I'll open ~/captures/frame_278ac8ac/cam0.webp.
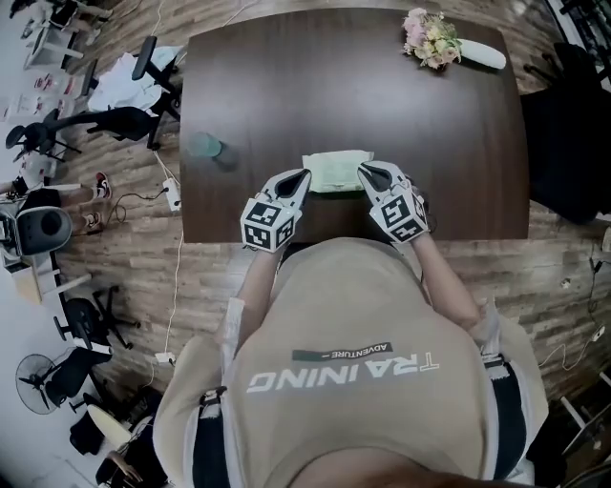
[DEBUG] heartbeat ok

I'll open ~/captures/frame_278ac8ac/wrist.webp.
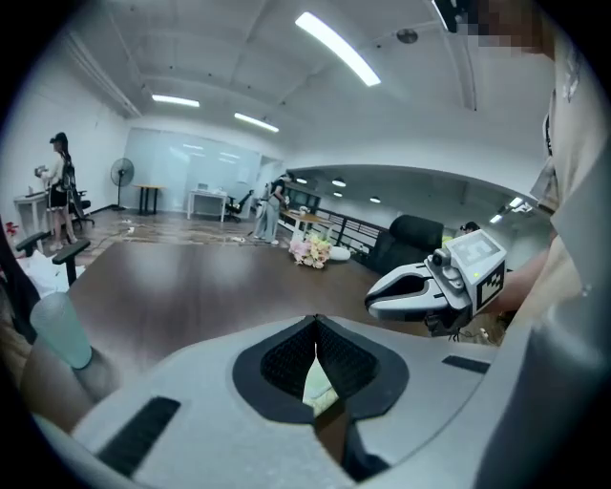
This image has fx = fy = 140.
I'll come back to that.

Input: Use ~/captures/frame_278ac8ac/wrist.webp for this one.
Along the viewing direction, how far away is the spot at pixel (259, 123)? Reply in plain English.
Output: That's 9.6 feet.
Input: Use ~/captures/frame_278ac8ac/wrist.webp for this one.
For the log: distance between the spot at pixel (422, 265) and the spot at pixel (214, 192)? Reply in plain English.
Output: About 14.9 feet.
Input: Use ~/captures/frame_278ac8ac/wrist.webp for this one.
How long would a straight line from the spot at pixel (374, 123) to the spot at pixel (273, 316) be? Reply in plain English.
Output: Just about 11.7 feet.
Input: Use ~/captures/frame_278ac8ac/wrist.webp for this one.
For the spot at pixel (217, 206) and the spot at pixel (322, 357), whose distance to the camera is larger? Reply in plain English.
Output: The spot at pixel (217, 206), by depth.
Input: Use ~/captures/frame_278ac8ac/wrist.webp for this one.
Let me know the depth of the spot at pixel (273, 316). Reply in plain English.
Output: It's roughly 1.0 feet from the lens.
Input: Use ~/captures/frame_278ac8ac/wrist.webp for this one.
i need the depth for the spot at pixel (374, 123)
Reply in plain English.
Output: I'd say 7.5 feet.
